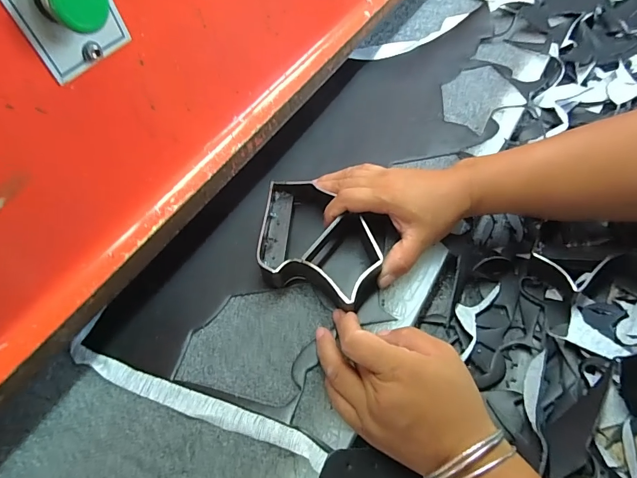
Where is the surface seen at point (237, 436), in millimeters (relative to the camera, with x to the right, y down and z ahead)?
(-62, 152, 298)

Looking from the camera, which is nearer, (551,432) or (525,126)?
(551,432)

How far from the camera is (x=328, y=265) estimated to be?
37.6cm

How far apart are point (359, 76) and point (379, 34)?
11.6 centimetres

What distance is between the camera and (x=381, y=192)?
362 millimetres

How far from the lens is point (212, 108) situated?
36.7 centimetres

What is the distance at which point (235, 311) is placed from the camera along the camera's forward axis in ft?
1.181

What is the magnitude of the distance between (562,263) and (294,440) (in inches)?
11.49

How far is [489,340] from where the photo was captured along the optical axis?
360mm

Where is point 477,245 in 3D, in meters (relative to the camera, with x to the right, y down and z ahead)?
(0.175, 0.007, 0.427)

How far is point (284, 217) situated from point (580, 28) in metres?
0.543

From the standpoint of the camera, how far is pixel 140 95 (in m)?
0.300

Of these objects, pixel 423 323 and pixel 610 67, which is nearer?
pixel 423 323

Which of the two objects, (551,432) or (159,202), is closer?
(551,432)

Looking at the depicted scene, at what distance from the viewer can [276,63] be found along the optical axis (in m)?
0.429

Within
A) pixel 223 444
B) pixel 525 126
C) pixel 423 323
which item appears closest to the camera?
pixel 223 444

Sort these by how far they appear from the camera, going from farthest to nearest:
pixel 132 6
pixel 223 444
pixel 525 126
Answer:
pixel 525 126 → pixel 223 444 → pixel 132 6

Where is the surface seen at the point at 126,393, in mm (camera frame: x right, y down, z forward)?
(-160, 128, 323)

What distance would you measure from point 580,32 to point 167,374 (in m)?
0.707

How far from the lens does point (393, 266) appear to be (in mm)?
350

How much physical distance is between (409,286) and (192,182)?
0.224m

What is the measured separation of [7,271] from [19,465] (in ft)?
0.506

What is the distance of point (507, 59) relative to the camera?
1.802ft
